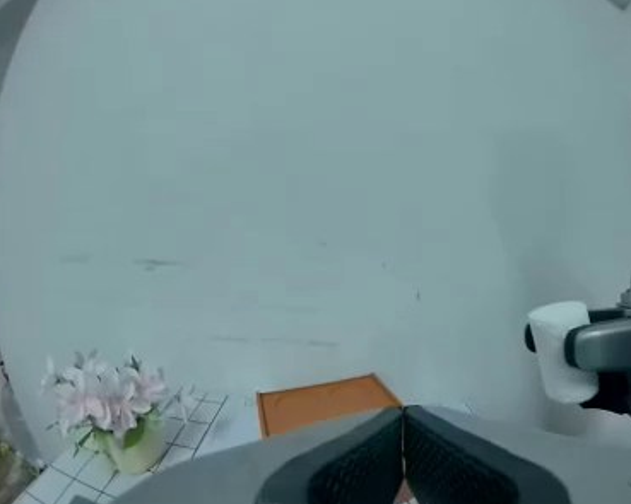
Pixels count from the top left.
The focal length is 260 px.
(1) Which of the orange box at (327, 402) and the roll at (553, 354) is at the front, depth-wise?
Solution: the roll
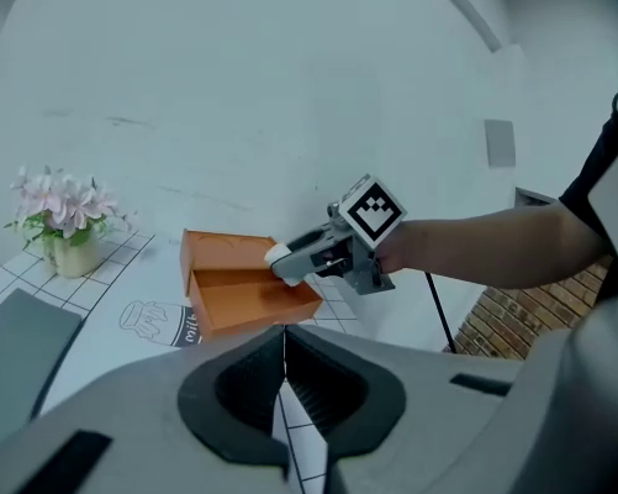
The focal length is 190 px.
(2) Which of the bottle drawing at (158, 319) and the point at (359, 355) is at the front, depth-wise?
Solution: the point at (359, 355)
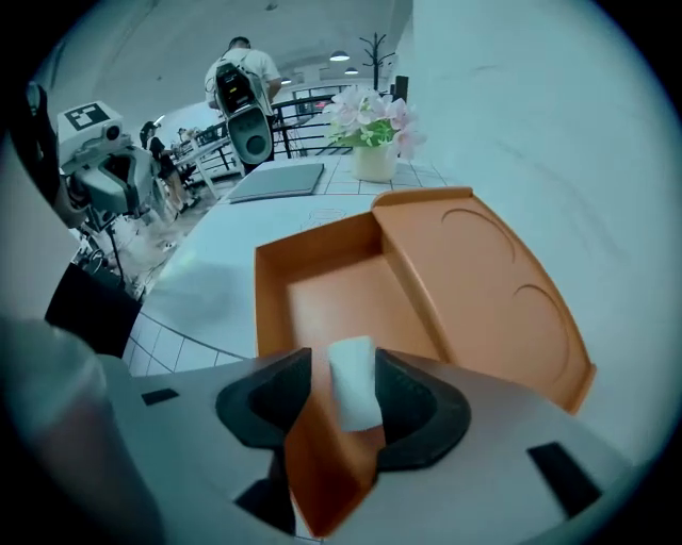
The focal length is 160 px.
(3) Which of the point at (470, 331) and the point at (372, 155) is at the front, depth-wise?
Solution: the point at (470, 331)
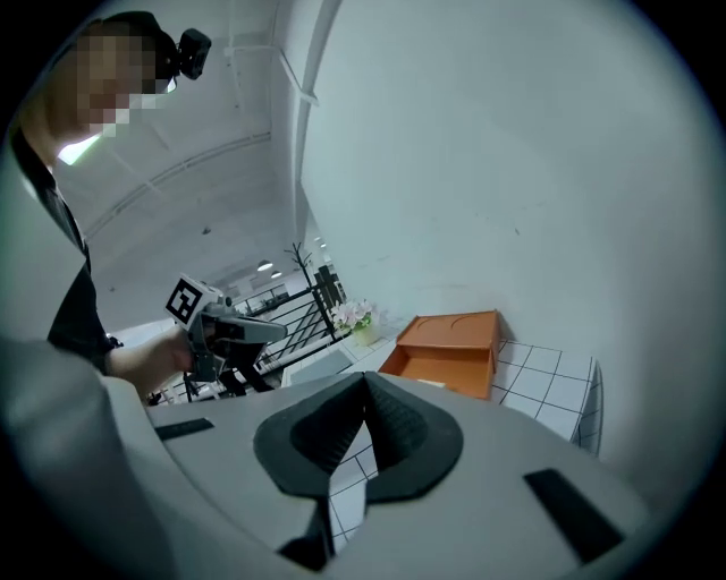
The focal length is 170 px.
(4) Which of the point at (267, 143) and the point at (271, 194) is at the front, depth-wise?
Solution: the point at (267, 143)
